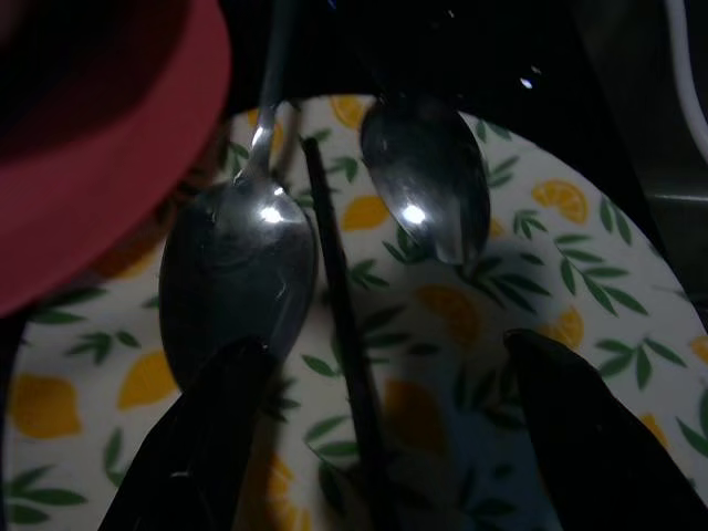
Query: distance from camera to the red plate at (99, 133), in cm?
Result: 14.7 cm
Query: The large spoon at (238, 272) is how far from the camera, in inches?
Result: 5.1 in
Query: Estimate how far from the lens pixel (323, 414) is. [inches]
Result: 4.8 in
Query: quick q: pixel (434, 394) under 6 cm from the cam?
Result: no
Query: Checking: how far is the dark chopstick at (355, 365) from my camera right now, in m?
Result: 0.126 m
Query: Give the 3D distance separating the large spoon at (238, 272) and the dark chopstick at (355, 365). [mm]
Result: 43 mm
